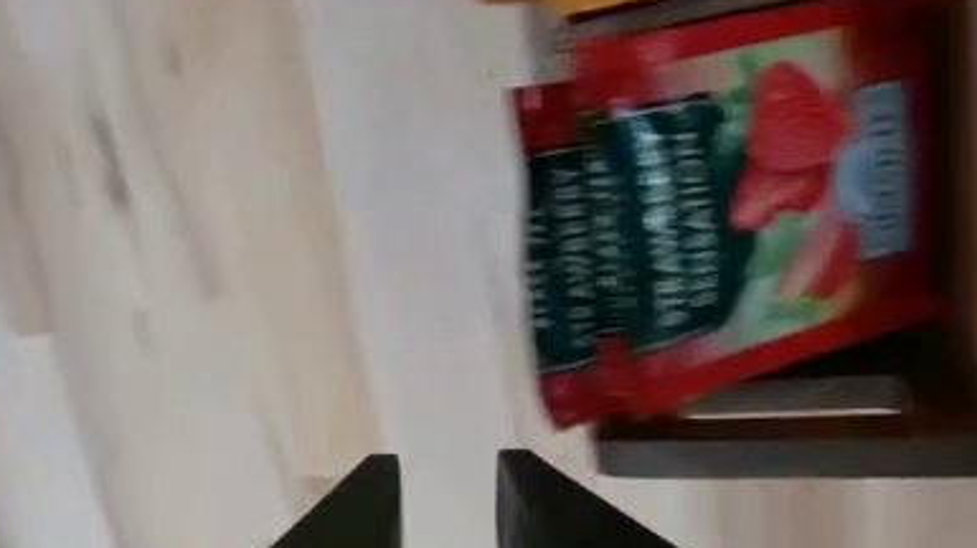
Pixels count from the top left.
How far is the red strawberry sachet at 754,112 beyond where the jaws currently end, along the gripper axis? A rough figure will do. Approximately 5 centimetres
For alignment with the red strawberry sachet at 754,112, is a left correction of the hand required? No
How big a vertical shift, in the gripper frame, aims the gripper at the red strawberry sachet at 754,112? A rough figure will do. 5 centimetres up
